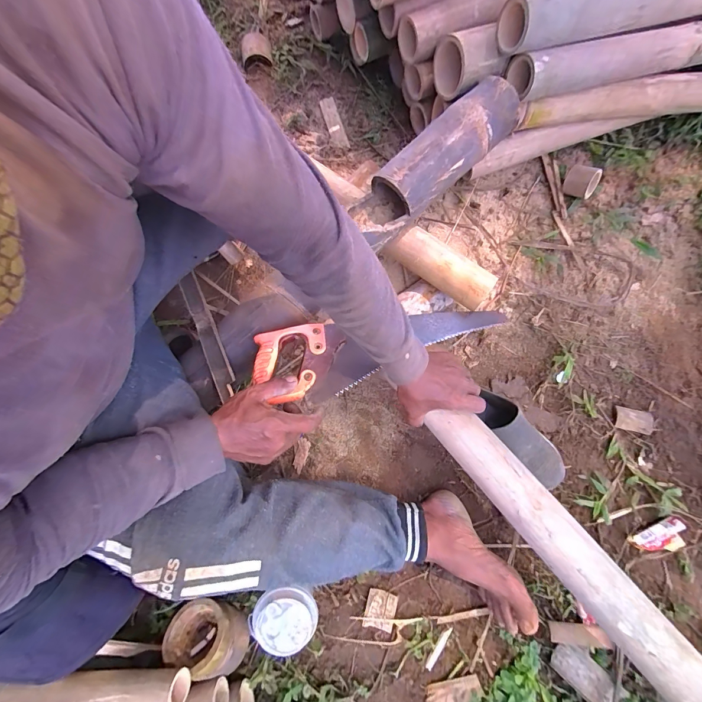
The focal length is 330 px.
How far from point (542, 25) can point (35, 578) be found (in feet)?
3.000

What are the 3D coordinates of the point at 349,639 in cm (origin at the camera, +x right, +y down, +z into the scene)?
(-0.2, 47.6, 55.0)

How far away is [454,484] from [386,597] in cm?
21.8

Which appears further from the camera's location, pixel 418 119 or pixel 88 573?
pixel 418 119

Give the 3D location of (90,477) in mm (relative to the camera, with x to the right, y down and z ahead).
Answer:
(-261, 127, 334)

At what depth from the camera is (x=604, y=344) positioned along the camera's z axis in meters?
0.678

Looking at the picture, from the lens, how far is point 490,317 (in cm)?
59.2

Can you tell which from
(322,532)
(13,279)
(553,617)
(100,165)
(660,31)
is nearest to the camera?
(13,279)

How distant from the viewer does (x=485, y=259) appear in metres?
0.715

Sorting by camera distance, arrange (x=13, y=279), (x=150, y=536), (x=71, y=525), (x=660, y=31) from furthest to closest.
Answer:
1. (x=660, y=31)
2. (x=150, y=536)
3. (x=71, y=525)
4. (x=13, y=279)

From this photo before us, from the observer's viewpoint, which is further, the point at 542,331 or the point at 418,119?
the point at 418,119

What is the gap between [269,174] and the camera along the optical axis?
254 millimetres

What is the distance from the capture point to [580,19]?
535 mm

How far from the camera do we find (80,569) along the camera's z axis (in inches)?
14.70

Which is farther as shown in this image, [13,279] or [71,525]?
[71,525]

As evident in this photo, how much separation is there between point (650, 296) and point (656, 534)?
0.470m

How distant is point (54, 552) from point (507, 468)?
51.2cm

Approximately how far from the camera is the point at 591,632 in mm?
537

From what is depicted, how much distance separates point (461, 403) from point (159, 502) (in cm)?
39.3

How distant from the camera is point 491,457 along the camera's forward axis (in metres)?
0.467

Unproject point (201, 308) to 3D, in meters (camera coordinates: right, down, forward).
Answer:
(-0.236, -0.068, 0.527)

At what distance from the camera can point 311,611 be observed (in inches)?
18.29

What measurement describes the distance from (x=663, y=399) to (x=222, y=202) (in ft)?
2.789
